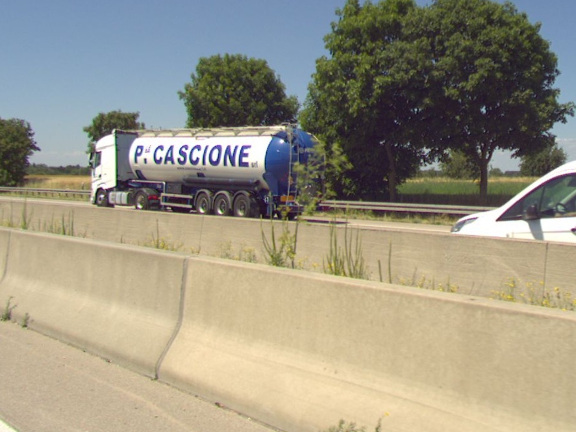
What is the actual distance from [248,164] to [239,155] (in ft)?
2.34

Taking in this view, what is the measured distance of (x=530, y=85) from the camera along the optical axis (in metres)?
27.2

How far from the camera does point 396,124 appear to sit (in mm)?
33060

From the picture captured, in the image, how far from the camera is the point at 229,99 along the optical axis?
4064 cm

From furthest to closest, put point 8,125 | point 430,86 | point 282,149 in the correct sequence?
point 8,125
point 430,86
point 282,149

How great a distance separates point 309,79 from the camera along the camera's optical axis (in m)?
33.7

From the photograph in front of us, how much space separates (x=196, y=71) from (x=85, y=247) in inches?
1284

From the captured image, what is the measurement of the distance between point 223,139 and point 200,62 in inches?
680

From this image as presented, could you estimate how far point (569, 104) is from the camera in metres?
28.1

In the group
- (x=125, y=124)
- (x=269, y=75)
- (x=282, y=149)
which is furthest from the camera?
(x=125, y=124)

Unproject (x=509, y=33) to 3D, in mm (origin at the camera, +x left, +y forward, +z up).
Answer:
(-9600, 26741, 7699)

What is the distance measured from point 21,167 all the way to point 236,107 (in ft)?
147

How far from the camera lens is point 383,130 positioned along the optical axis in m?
32.7

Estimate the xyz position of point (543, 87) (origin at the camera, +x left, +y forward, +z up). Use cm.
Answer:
(-1188, 2853, 578)

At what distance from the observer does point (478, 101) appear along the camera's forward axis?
102 ft

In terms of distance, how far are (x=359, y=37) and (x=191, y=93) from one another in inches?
526

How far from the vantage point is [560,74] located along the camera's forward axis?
29.8 m

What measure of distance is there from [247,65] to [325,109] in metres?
7.79

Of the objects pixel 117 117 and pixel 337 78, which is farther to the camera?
pixel 117 117

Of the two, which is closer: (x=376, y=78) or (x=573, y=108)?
(x=573, y=108)

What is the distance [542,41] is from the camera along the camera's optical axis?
91.1 ft

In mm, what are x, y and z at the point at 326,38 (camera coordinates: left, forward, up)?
(-2005, 33032, 8950)

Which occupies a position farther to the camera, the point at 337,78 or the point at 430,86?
the point at 337,78
